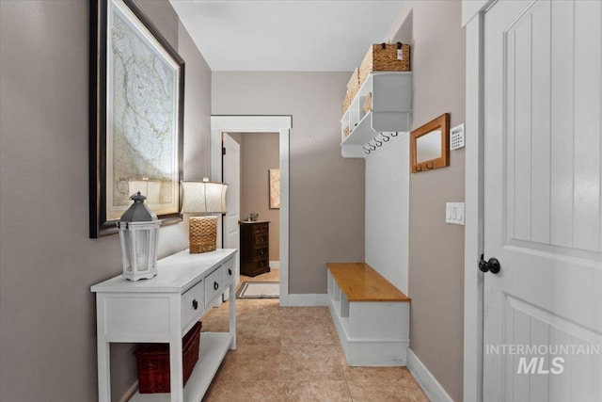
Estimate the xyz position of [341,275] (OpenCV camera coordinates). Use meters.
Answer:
(0.39, 0.70, 2.98)

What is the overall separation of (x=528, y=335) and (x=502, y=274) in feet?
0.76

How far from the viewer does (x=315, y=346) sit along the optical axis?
2.53m

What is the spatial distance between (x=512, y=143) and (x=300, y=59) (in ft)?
8.38

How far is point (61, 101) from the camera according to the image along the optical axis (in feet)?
4.17

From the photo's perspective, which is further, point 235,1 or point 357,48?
point 357,48

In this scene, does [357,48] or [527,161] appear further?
[357,48]

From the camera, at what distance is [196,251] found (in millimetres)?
2303

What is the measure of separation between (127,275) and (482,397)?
1.72 metres

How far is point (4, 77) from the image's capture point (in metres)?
1.02

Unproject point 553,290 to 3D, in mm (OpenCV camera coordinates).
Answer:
(825, 292, 1031)

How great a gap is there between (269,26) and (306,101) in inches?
38.7

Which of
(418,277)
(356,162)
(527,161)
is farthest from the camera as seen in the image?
(356,162)

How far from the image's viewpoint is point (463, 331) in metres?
1.53

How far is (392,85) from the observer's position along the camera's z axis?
2193 millimetres

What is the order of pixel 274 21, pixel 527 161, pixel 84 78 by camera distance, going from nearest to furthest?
pixel 527 161 → pixel 84 78 → pixel 274 21

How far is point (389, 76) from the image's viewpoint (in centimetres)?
220

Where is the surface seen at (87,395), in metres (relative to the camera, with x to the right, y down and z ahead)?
(-0.96, 0.88, 1.43)

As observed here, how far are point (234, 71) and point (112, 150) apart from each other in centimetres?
232

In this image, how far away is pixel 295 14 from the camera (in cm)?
253

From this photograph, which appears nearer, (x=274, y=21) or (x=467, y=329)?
(x=467, y=329)

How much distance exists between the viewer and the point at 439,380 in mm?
1758

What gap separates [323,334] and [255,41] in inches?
107
